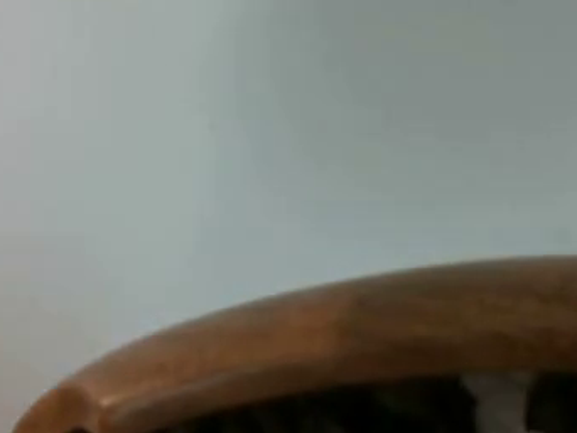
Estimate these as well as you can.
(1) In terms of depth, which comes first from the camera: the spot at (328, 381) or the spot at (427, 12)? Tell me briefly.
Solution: That's the spot at (328, 381).
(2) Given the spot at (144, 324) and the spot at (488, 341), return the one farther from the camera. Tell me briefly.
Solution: The spot at (144, 324), I'd say.
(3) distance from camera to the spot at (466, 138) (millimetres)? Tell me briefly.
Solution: About 280 mm.
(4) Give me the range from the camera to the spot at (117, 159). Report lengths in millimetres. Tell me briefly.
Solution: Depth: 295 mm.
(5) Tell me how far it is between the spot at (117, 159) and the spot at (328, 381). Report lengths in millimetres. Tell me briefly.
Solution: Roughly 191 mm in a straight line.
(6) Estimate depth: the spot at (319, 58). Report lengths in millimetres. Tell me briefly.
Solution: Maybe 282 mm.
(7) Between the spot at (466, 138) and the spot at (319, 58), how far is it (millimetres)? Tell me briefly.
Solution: 46 mm
